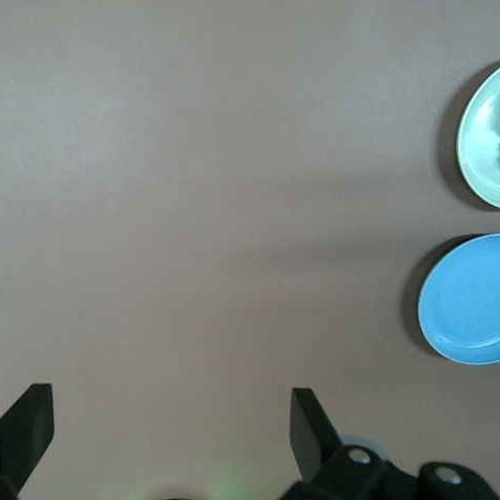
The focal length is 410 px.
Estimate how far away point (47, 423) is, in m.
0.147
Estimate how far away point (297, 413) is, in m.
0.138
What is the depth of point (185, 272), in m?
0.582
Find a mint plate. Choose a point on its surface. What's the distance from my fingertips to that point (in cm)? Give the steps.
Where the fingertips would meet: at (172, 407), depth ≈ 16.4 cm
Mint plate: at (486, 135), depth ≈ 52.4 cm
Forward = object depth - fingertip depth = 52.4 - 16.4 = 36.0 cm
Right of the fingertips ≈ 38.9 cm
Down from the fingertips ≈ -21.8 cm
Total distance = √(forward² + right² + down²) = √(36.0² + 38.9² + (-21.8)²) = 57.3 cm
